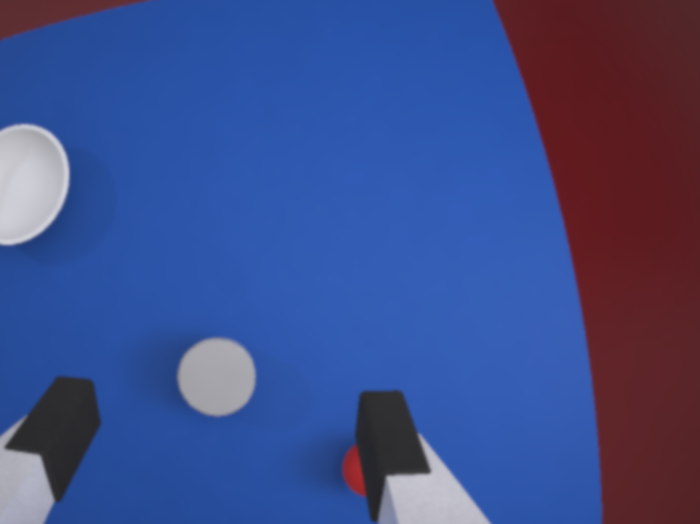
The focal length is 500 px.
A string stretched from the cylinder located at <216, 376> to the bowl located at <16, 184> would measure 20.0 cm.
A string stretched from point <488, 109> to point <115, 315> would measure 31.7 cm.
A string stretched from point <189, 103> to point <341, 99> would measure 11.0 cm.
